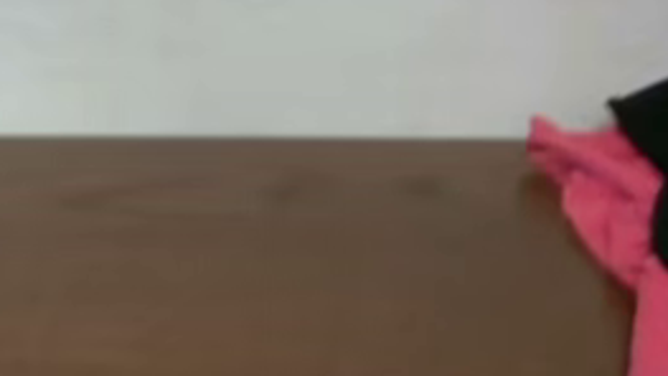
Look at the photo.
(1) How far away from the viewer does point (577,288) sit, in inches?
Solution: 18.1 in
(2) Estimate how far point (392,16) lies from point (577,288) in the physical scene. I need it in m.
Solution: 0.237 m
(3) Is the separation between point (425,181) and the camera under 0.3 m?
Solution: Nope
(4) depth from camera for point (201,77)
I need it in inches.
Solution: 23.7 in
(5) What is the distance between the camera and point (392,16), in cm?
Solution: 59.4 cm
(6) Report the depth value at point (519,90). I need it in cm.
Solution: 62.5 cm
